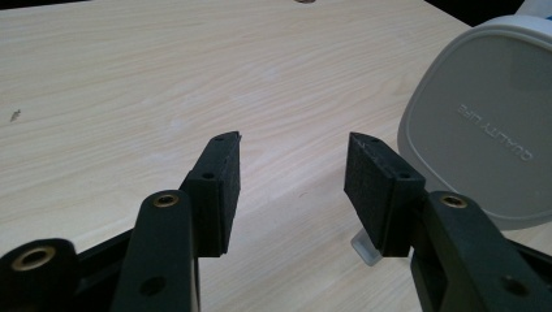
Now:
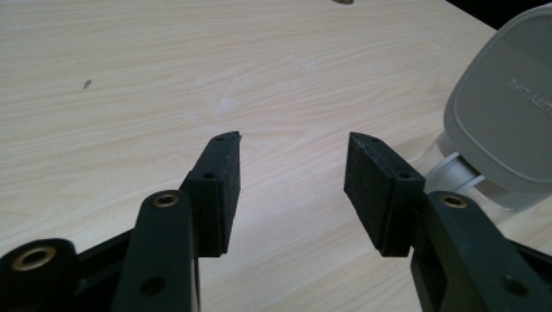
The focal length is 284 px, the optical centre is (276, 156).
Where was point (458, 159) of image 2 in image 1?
hidden
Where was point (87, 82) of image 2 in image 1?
[15, 113]
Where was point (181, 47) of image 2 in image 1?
[127, 64]
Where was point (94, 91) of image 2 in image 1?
[24, 123]
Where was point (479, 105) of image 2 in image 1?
[432, 131]
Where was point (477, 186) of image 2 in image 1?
hidden
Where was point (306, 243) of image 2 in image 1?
[265, 282]
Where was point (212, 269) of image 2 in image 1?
out of view
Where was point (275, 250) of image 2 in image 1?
[230, 294]
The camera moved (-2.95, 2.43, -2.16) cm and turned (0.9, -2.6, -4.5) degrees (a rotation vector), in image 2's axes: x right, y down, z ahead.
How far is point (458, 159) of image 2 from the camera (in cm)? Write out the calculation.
In image 1: hidden, so can't triangulate
Depth ≈ 17.6 cm
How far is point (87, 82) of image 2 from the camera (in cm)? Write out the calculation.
In image 1: (15, 113)
Lens distortion: small
Corrected for the turn = (15, 113) rotated by (-0.9, 2.6, 4.5) degrees = (42, 100)
Shift in x = 42 - 87 = -45 px
Pixels from centre = 42 - 276 = -234 px
Depth = (focal length × move right - pixels from centre × move ahead) / shift = (284 × (-2.95) - (-234) × (-2.16)) / (-45) = (-837.8 - 505.44) / (-45) = -1343.24 / (-45) = 29.8 cm
